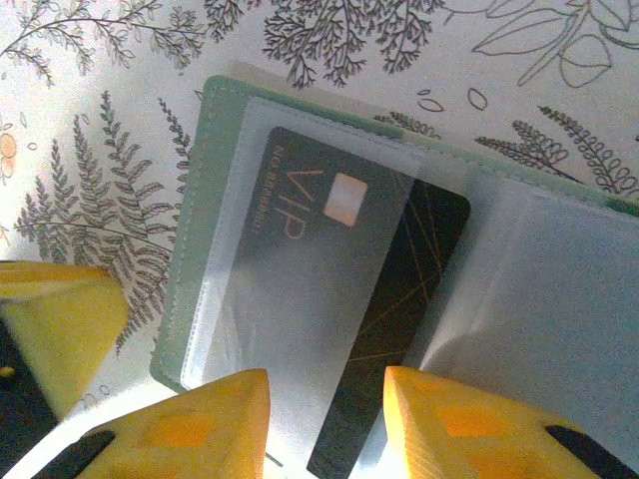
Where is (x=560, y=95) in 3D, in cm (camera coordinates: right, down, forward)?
(4.9, -3.0, 8.0)

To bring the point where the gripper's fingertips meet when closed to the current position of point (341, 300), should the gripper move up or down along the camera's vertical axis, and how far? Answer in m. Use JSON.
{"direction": "up", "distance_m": 0.019}

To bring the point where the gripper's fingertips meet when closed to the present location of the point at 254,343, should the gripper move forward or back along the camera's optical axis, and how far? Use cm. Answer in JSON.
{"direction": "forward", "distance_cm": 2.7}

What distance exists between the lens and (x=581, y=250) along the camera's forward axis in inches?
3.20

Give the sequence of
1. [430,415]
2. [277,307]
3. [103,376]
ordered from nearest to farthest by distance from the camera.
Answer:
[430,415]
[277,307]
[103,376]

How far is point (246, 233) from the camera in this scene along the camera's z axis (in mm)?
118

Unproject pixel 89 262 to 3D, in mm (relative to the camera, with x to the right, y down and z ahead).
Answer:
(-96, 10, 159)

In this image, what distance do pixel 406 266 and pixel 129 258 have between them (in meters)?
0.11

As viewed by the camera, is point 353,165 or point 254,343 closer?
point 353,165

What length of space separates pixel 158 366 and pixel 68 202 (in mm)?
78

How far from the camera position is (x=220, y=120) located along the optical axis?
120mm

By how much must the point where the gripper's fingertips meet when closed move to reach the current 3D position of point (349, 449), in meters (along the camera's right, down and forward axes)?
(0.006, 0.023, 0.015)

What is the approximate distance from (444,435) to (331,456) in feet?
0.20

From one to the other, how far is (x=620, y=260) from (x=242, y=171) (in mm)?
97

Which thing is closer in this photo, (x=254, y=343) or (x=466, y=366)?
(x=466, y=366)

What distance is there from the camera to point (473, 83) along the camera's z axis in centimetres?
8.7

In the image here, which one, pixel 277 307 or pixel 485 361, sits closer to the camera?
pixel 485 361

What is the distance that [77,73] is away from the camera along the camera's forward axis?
0.482 feet

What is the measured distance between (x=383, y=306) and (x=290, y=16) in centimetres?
8.2

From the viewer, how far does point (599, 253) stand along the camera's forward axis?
0.08m

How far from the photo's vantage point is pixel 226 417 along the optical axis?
0.07 meters

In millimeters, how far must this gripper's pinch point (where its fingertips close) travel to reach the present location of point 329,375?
15

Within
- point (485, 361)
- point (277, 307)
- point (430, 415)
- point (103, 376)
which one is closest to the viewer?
point (430, 415)

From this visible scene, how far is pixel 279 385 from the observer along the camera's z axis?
0.12m

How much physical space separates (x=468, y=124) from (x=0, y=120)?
20.1cm

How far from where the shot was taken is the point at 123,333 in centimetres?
15.5

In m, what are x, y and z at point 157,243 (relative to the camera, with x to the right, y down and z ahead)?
(-0.059, 0.002, 0.139)
